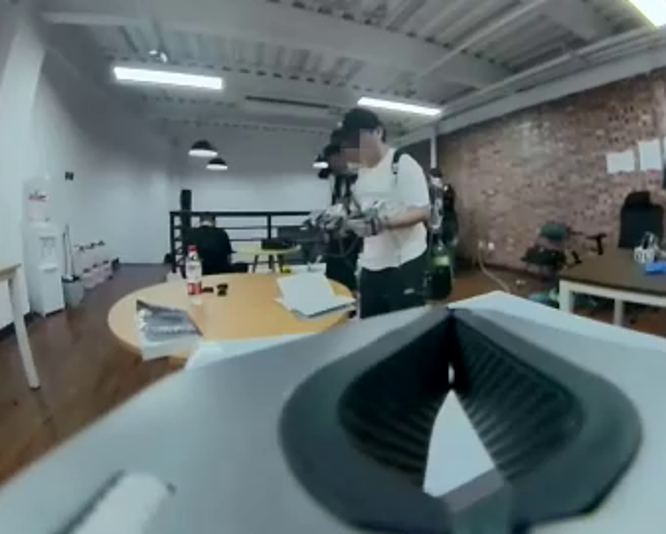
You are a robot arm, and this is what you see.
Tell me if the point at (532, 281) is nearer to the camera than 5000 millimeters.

yes

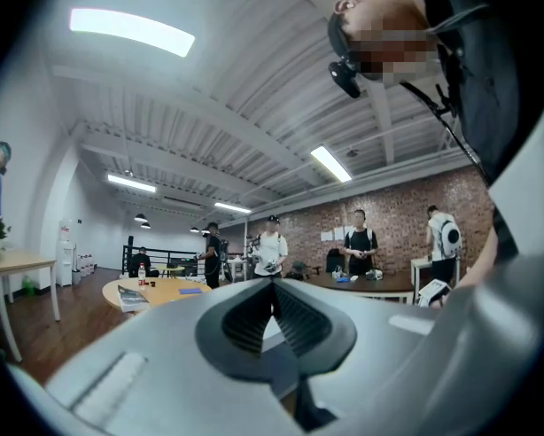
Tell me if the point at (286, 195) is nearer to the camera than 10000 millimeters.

yes

